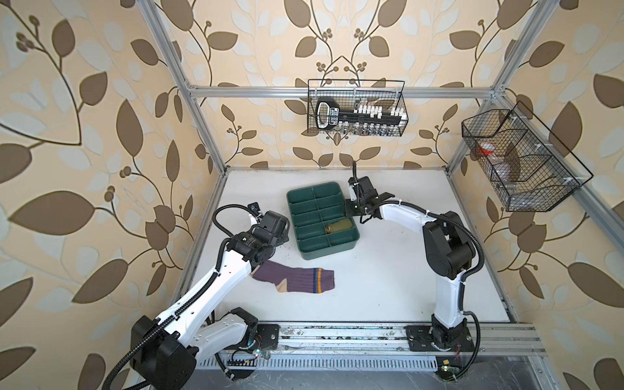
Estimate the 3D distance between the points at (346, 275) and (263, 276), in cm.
30.4
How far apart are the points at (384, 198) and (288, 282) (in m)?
0.448
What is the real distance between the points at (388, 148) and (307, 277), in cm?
71.4
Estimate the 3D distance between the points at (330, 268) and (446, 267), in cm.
46.1
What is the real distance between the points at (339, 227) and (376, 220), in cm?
24.0
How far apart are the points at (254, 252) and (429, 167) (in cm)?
105.1
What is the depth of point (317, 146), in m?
1.149
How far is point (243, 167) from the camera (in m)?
1.264
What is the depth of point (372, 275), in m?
0.878
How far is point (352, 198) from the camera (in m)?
0.813
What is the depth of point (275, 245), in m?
0.619
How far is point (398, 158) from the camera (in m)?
1.209
